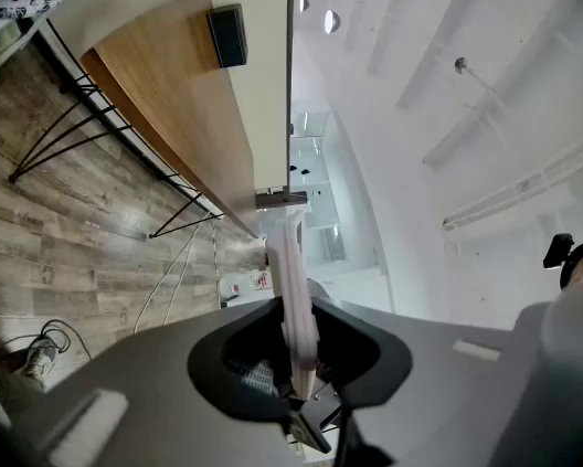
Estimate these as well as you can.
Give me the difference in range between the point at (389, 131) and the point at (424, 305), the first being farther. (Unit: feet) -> About 1.2 feet further away.
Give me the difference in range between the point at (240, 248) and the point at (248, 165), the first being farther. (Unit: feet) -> About 6.3 feet further away.
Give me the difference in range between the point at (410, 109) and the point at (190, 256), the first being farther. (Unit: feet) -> About 3.0 feet further away.
